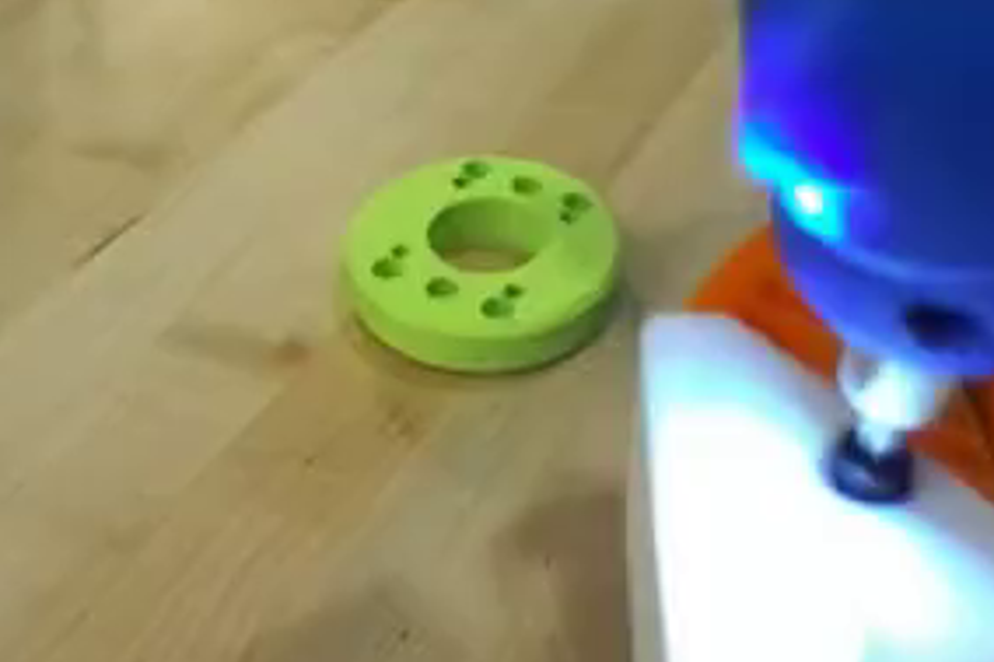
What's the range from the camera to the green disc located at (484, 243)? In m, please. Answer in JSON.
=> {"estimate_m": 0.425}
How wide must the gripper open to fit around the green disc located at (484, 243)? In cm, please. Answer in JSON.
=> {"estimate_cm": 8.6}
